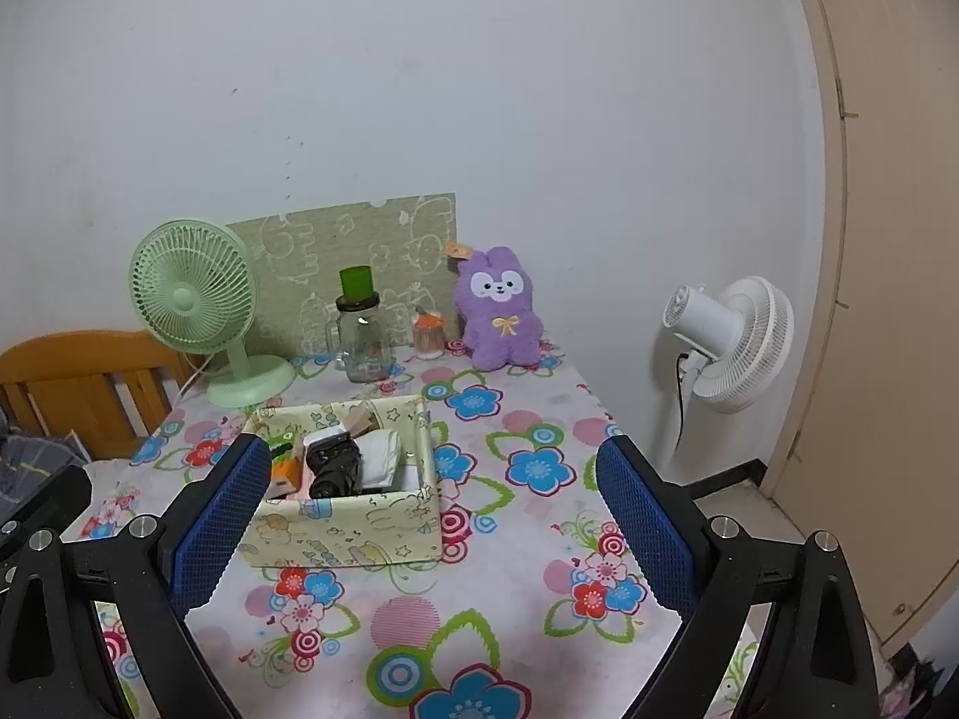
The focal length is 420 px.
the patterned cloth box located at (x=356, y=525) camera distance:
0.307 m
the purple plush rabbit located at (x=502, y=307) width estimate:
0.131 m
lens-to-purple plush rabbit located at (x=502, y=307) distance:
0.674 m
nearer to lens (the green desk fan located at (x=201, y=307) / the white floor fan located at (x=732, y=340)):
the green desk fan
